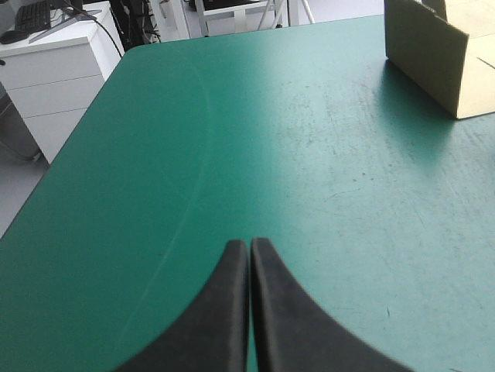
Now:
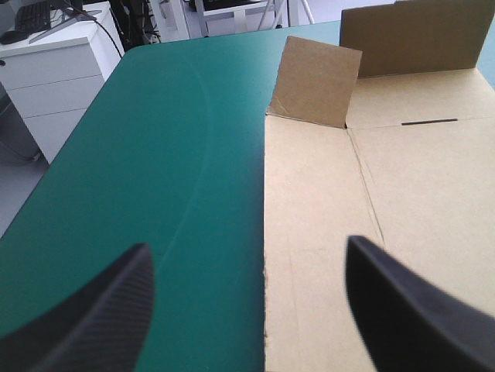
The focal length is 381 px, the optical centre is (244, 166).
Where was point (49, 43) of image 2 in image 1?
[48, 42]
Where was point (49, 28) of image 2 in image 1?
[49, 27]
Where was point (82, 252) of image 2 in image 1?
[82, 252]
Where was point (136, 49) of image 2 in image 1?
[136, 48]
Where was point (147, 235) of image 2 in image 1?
[147, 235]
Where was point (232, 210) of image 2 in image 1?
[232, 210]
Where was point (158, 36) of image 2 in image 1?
[158, 36]
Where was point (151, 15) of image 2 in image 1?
[151, 15]
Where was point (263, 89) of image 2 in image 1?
[263, 89]
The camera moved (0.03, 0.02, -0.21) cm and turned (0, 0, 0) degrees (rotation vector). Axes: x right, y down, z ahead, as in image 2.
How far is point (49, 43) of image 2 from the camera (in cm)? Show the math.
Match in image 1: (48, 42)
Lens distortion: small
Corrected for the turn = (48, 42) rotated by (0, 0, 0) degrees = (48, 42)
Parallax in x = 48 - 49 = -1 px, too small to triangulate
Estimated depth ≈ 143.6 cm
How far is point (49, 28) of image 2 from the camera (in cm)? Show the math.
Match in image 1: (49, 27)
Lens distortion: small
Corrected for the turn = (49, 27) rotated by (0, 0, 0) degrees = (49, 27)
Parallax in y = 27 - 28 = -1 px, too small to triangulate
Estimated depth ≈ 153.2 cm
